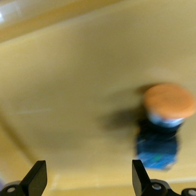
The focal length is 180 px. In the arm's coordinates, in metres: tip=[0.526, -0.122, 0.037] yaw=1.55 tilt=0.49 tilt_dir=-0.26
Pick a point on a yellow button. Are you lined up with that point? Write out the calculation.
Yellow button: pixel (170, 101)
Spot straight below the gripper: (95, 134)
Gap right in the image ≈ 0.063 m
Gap up in the image ≈ 0.062 m
Image right, in the arm's axes = (cos(yaw), sin(yaw)) = (cos(1.55), sin(1.55)) = (0.021, 1.000)
Image up, in the arm's axes = (-sin(yaw), cos(yaw)) = (-1.000, 0.021)
Move = gap right × image right + gap up × image up = 0.063 × (0.021, 1.000) + 0.062 × (-1.000, 0.021) = (-0.061, 0.064) m
New position = tip + move = (0.526, -0.122) + (-0.061, 0.064) = (0.465, -0.058) m
Distance to move = √((-0.061)² + 0.064²) = 0.088 m
Lined up (within 0.02 m)? 0.088 ≥ 0.02, so no
